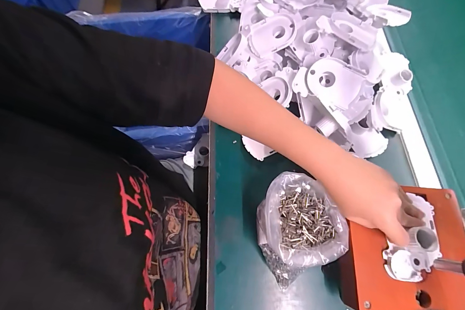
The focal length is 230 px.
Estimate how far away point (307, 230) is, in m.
0.27
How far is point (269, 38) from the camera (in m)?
0.41
